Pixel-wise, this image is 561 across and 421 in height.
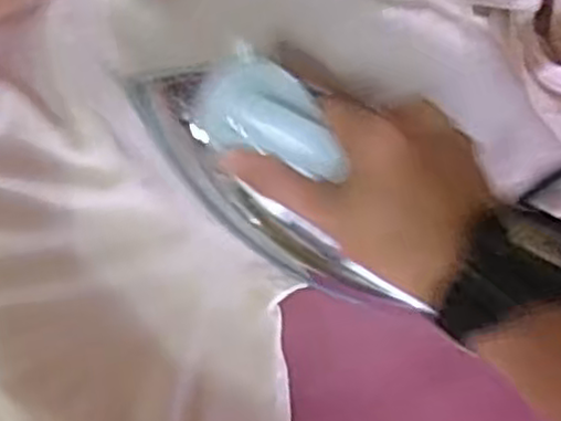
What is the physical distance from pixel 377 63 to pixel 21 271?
0.895 ft

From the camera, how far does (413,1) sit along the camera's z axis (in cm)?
52.6

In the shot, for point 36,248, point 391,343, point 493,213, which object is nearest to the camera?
point 493,213

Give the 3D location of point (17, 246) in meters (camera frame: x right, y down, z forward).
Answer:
(-0.174, 0.024, 0.472)

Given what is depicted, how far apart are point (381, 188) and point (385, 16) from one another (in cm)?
19.1

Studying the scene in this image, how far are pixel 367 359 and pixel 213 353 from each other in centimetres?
11.7

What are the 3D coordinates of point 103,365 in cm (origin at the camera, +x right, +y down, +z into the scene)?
(-11.9, 10.4, 48.6)

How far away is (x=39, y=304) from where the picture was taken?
0.477 metres

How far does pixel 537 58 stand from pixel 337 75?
0.379ft

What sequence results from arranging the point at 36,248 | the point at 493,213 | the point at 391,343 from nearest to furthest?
the point at 493,213
the point at 36,248
the point at 391,343

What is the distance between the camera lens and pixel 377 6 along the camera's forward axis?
52.5 cm

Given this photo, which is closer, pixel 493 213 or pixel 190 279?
pixel 493 213

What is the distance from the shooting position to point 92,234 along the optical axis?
48.1 cm

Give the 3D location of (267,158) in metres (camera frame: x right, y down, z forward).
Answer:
(-0.010, -0.026, 0.396)

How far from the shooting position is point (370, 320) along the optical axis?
54.9 cm

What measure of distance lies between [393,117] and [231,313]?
18.5 cm

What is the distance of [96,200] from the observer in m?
0.479

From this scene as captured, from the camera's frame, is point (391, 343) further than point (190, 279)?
Yes

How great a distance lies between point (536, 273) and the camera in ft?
1.206

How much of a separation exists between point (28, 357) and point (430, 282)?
0.854 ft

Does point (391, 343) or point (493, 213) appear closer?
point (493, 213)

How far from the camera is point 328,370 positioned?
1.841ft

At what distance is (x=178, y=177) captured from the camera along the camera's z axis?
488 millimetres
